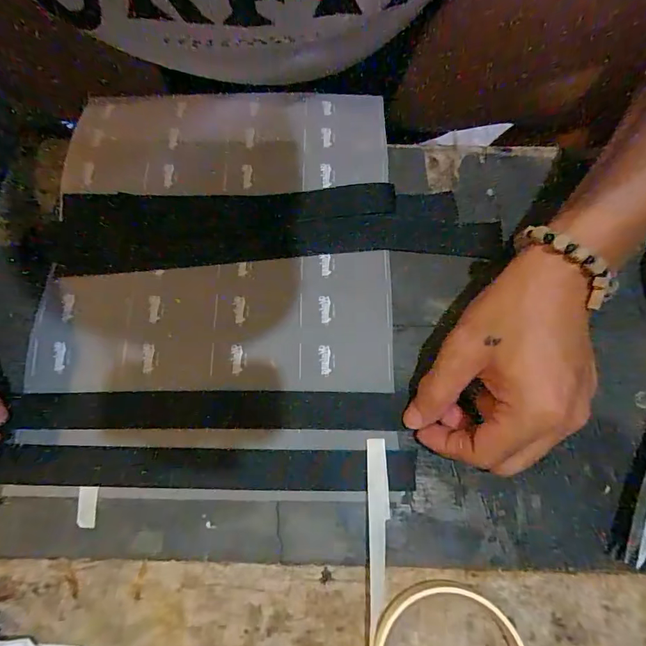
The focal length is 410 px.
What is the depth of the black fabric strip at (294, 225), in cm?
31.6
